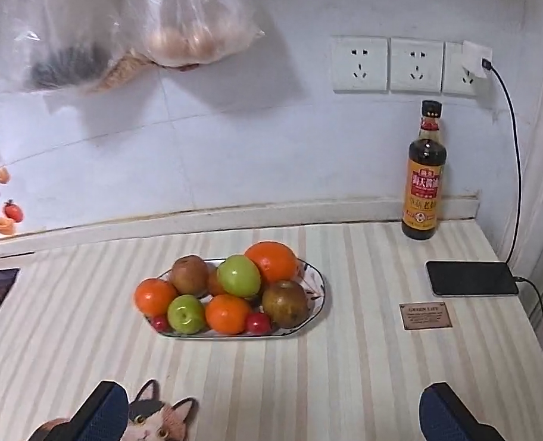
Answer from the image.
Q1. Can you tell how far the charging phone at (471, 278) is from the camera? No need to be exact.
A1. Approximately 53 centimeters.

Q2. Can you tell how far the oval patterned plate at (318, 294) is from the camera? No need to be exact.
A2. Approximately 52 centimeters.

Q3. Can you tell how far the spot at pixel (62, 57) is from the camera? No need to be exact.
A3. Approximately 41 centimeters.

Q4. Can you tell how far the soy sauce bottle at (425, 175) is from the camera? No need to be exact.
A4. Approximately 55 centimeters.

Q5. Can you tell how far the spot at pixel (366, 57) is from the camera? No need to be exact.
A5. Approximately 51 centimeters.

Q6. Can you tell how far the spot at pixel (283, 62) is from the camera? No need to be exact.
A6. Approximately 53 centimeters.

